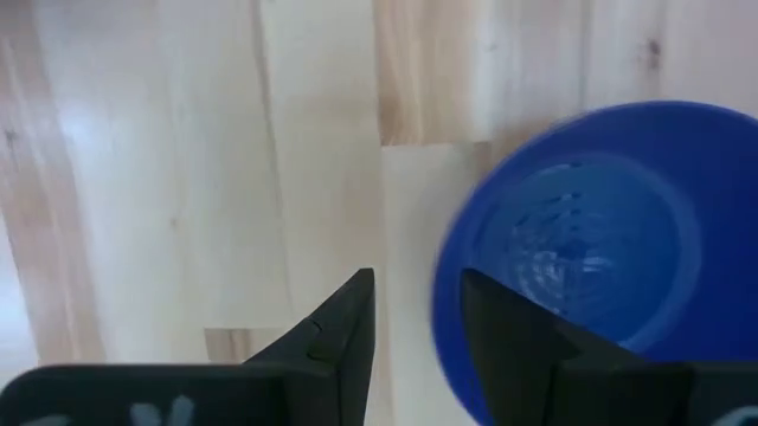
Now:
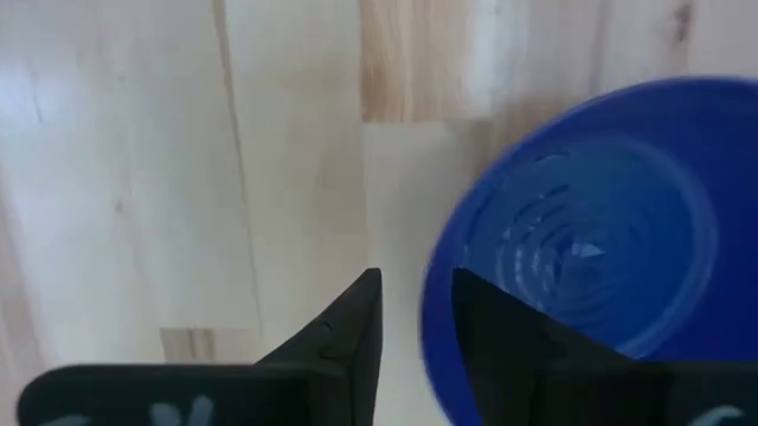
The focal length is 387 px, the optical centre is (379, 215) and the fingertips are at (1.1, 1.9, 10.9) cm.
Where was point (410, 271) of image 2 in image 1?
[421, 274]
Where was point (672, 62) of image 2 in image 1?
[646, 88]
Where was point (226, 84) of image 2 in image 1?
[266, 114]
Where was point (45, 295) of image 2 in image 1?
[110, 301]
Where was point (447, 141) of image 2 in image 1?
[455, 161]
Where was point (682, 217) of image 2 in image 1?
[667, 223]
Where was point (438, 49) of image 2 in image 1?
[444, 80]
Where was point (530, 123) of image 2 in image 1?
[524, 143]
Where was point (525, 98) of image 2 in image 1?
[519, 121]
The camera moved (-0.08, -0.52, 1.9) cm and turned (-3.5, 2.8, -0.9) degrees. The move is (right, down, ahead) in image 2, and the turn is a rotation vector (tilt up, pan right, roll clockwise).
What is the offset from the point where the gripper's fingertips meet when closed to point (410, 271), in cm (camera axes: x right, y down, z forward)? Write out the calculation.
Match in image 1: (421, 274)
Lens distortion: small
Without the rotation = (421, 274) rotated by (3.5, -2.8, 0.9) degrees = (401, 250)
Disparity in y = 250 - 271 = -21 px
Pixels from centre = 250 - 215 = 35 px
Depth = (focal length × move down - pixels from centre × move ahead) / disparity = (387 × (-0.52) - 35 × 1.9) / (-21) = (-201.24 - 66.5) / (-21) = -267.74 / (-21) = 12.7 cm
Right of the camera = (x - centre x) × depth / focal length = (410 - 379) × 12.7 / 387 = 1.0 cm
Down from the camera = (y - centre y) × depth / focal length = (271 - 215) × 12.7 / 387 = 1.8 cm
From the fingertips = (right, down, depth) - fingertips = (1.0, 1.8, 12.7) - (1.1, 1.9, 10.9) = (-0.1, -0.1, 1.8) cm
Would closing now pinch that exact spot? no
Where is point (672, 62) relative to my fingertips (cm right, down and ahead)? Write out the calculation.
Match in image 1: (646, 88)
Lens distortion: small
Without the rotation = (646, 88) rotated by (3.5, -2.8, 0.9) degrees = (626, 70)
Disparity in x = 626 - 672 = -46 px
Pixels from centre = 626 - 379 = 247 px
Depth = (focal length × move right - pixels from centre × move ahead) / disparity = (387 × (-0.08) - 247 × 1.9) / (-46) = (-30.96 - 469.3) / (-46) = -500.26 / (-46) = 10.9 cm
Right of the camera ≈ 8.4 cm
Down from the camera ≈ -4.4 cm
From the fingertips = (right, down, depth) - fingertips = (8.4, -4.4, 10.9) - (1.1, 1.9, 10.9) = (7.3, -6.3, 0.0) cm
Would closing now pinch that exact spot? no
